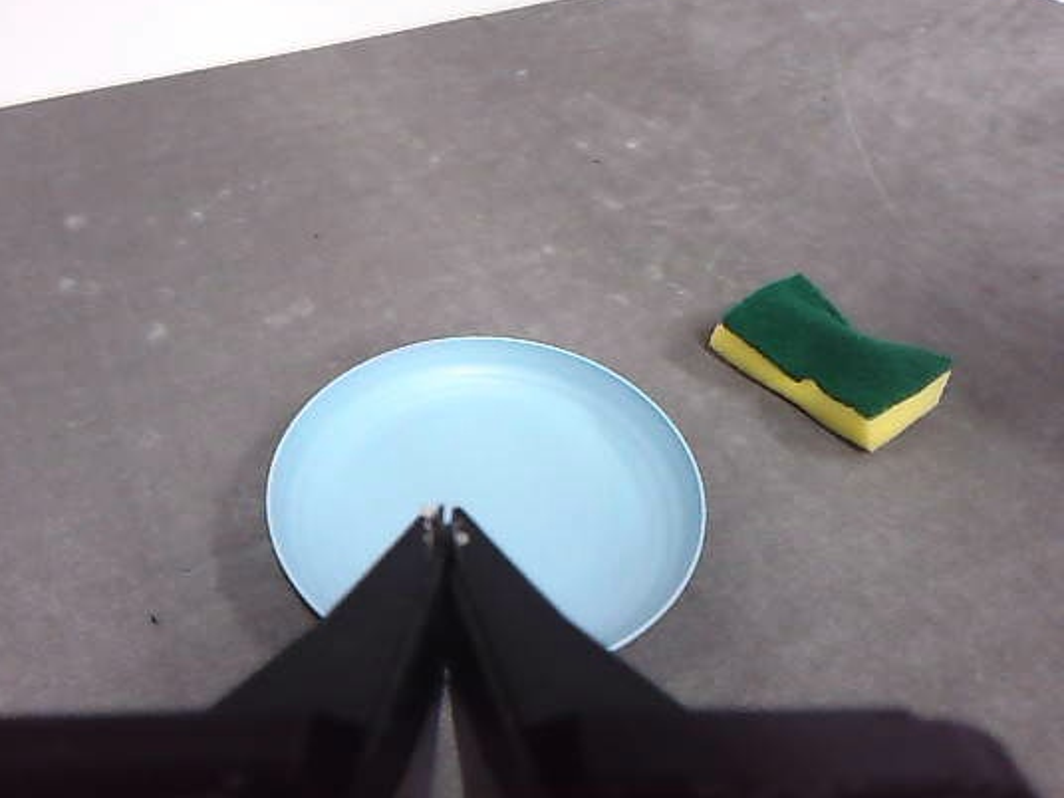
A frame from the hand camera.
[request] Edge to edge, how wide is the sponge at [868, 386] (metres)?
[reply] I'd say 0.05 metres.
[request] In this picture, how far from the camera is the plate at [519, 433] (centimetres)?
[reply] The plate at [519, 433] sits about 46 centimetres away.
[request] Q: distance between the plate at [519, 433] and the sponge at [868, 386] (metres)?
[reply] Around 0.18 metres.
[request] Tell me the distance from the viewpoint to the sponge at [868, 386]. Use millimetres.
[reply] It's roughly 457 millimetres from the lens.
